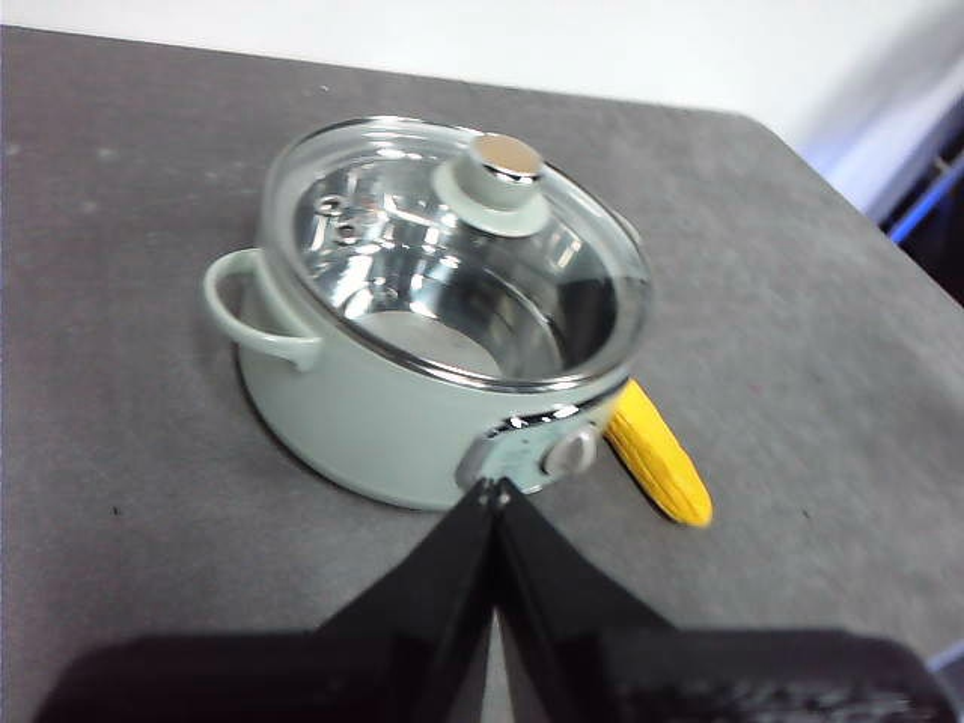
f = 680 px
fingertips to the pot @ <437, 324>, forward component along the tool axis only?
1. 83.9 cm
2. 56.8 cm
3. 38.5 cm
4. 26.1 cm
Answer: 3.
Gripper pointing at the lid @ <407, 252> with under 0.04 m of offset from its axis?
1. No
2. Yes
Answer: 1.
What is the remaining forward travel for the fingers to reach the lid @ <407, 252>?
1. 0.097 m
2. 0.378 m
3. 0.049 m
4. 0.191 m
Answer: 2.
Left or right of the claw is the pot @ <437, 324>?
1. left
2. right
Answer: 1.
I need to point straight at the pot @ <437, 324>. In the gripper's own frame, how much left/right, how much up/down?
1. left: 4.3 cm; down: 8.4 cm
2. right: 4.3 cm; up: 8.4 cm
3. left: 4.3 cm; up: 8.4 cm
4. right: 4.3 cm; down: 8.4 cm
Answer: 1.
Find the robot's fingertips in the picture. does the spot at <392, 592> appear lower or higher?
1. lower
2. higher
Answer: 1.
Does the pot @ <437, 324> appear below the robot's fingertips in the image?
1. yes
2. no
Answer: 2.
